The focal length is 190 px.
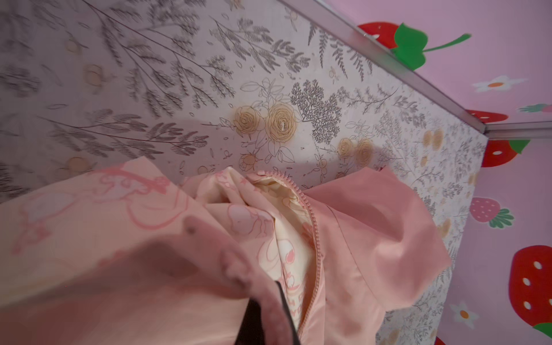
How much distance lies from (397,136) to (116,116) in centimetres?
37.1

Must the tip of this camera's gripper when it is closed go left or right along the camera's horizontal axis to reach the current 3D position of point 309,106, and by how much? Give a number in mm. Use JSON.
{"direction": "right", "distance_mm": 50}

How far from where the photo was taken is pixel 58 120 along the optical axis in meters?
0.14

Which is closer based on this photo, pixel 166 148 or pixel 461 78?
pixel 166 148

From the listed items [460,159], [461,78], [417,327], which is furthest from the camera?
[417,327]

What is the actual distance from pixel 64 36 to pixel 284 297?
8.08 inches

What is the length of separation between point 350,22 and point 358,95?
0.09 metres

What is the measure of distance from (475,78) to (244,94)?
414 mm

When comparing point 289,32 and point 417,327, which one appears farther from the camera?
point 417,327

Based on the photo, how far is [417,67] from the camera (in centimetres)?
32.9

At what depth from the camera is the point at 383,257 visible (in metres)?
0.21

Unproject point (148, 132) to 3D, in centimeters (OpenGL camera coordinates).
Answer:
(-10.0, 3.8, -16.1)

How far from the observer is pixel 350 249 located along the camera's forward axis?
20.1 cm

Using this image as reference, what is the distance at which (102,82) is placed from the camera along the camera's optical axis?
0.14 m

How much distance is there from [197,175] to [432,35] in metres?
0.34

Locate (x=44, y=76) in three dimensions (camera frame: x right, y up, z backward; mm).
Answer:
(-149, 66, -129)

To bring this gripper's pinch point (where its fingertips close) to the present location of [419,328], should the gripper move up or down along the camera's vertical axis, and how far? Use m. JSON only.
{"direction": "down", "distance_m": 0.296}

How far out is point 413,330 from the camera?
470 millimetres

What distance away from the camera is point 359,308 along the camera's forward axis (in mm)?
208

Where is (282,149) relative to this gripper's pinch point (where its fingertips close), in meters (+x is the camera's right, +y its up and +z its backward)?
(0.017, 0.084, -0.127)

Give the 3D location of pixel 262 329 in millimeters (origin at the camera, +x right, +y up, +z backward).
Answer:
(-2, -47, -66)

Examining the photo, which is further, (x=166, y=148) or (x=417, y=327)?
(x=417, y=327)

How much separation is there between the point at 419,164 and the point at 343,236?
10.84 inches

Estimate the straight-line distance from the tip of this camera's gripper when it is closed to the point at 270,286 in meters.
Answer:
0.01

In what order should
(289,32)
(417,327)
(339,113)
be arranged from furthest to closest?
(417,327) → (339,113) → (289,32)

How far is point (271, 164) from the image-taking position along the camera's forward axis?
21.8 cm

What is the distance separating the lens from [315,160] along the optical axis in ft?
0.81
